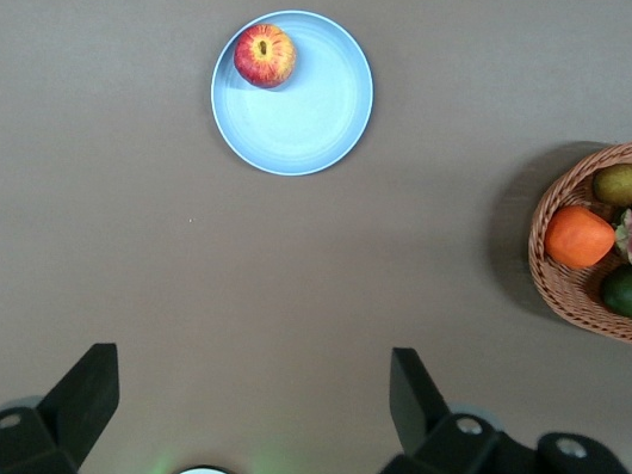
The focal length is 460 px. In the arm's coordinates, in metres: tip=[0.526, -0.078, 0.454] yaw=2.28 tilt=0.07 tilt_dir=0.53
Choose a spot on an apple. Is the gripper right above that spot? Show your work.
Apple: pixel (265, 50)
Spot straight below the gripper: (280, 191)
Error right in the image: about -0.012 m
Error up in the image: about 0.171 m
Image right, in the arm's axes = (cos(yaw), sin(yaw)) = (cos(2.28), sin(2.28)) = (-0.651, 0.759)
Image up, in the arm's axes = (-sin(yaw), cos(yaw)) = (-0.759, -0.651)
Move = error right * image right + error up * image up = -0.012 * (-0.651, 0.759) + 0.171 * (-0.759, -0.651) = (-0.122, -0.120) m
New position = tip + move = (0.526, -0.078) + (-0.122, -0.120) = (0.404, -0.198) m
Length of the move = sqrt((-0.122)^2 + (-0.120)^2) = 0.171 m
Lined up (within 0.02 m)? 0.171 >= 0.02, so no
